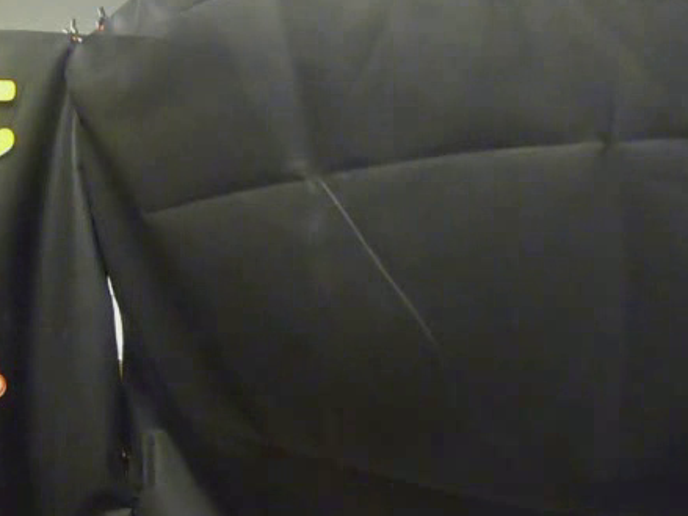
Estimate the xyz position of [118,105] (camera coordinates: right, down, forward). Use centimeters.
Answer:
(-38.7, -34.6, 83.9)

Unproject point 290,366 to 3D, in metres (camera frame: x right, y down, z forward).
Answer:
(-0.066, 0.154, 0.612)

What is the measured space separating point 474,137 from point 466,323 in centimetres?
20.0

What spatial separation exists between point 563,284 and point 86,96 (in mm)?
961

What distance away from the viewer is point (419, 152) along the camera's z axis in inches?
19.72

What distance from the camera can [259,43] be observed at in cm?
61.9

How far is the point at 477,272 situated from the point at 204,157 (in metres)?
0.43

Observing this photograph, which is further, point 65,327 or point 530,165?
point 65,327

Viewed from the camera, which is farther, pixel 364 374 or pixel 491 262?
pixel 364 374

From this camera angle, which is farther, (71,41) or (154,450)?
(71,41)

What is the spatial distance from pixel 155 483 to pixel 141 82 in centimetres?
89.8

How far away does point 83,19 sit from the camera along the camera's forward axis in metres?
1.08

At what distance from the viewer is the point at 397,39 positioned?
501mm

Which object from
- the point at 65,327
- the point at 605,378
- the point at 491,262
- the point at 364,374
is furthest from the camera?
the point at 65,327

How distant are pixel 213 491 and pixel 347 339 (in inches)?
20.38

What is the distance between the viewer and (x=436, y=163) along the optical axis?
490 mm

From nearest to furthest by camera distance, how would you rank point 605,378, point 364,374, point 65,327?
1. point 605,378
2. point 364,374
3. point 65,327

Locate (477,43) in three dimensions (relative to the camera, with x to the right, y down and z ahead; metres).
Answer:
(0.147, -0.247, 0.450)

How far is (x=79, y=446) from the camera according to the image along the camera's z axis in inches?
32.96

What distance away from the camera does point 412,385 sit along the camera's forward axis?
502 mm

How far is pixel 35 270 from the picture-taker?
34.68 inches

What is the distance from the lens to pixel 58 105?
983 mm

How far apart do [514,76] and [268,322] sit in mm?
445
